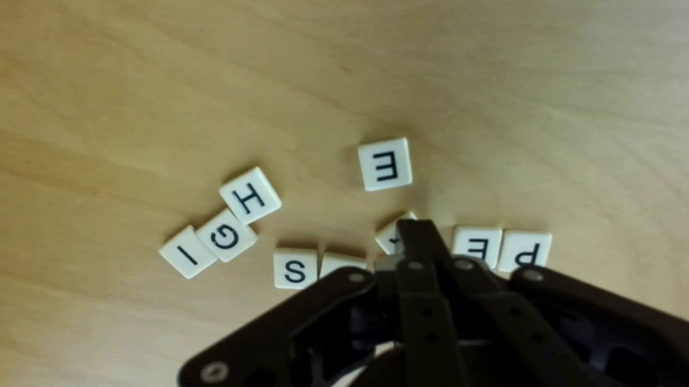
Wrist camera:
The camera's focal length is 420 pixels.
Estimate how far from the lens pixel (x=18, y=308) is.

19.8 centimeters.

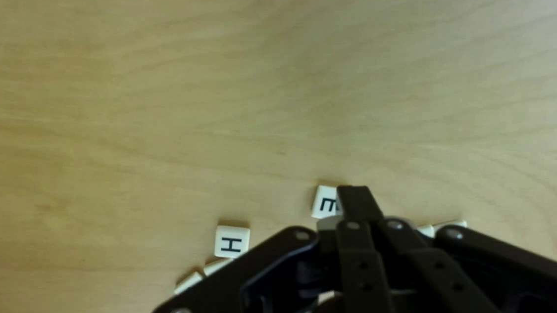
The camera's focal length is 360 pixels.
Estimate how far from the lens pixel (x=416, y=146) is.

19.0 centimeters.

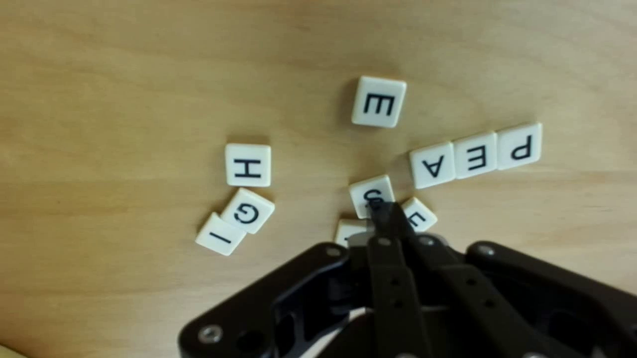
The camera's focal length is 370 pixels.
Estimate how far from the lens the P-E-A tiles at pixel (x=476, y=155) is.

16.0 centimeters.

